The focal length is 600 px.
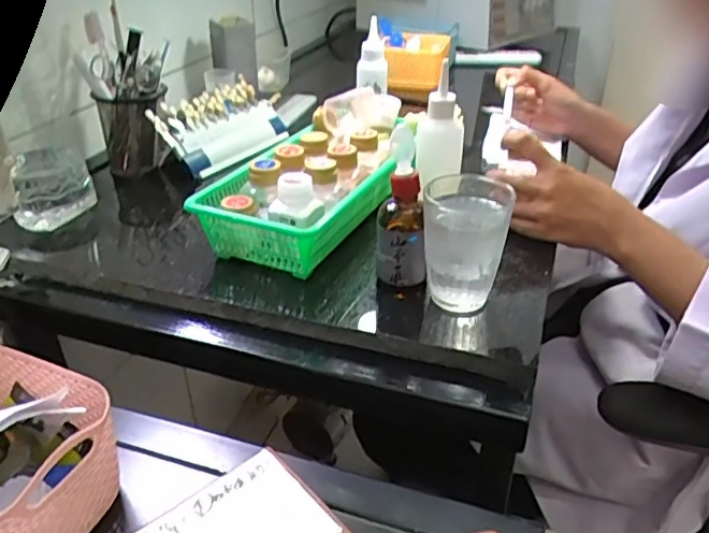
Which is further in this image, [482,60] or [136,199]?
[482,60]

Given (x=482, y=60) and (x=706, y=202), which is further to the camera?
(x=482, y=60)

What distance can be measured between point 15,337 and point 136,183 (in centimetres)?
24.3

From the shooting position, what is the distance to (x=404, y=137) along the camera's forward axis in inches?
18.56

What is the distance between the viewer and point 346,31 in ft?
4.576

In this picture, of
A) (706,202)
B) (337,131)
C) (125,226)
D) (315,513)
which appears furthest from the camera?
(125,226)

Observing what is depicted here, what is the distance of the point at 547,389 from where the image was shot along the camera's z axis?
0.738 meters

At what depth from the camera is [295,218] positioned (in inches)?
20.10

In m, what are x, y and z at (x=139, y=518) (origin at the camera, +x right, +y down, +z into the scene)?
(-0.149, 0.174, 0.417)

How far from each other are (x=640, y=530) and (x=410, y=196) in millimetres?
512

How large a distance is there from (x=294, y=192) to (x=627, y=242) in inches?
11.99

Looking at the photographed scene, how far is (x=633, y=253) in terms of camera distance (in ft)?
1.807

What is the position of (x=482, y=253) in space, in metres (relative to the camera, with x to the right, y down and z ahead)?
(0.096, -0.010, 0.450)

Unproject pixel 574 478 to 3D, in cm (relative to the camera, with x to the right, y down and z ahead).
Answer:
(26.0, 25.1, 71.3)

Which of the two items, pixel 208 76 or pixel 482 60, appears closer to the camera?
pixel 208 76

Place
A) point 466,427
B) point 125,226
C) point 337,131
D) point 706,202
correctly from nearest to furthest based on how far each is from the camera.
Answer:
point 466,427 → point 706,202 → point 337,131 → point 125,226

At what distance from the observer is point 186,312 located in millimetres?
505

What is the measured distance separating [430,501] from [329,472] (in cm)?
7.3

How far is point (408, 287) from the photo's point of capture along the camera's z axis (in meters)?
0.496

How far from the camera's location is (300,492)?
0.400 metres

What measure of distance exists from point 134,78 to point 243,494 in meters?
0.481

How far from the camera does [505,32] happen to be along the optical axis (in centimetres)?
131.6

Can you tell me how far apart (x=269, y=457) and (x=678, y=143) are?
574 mm
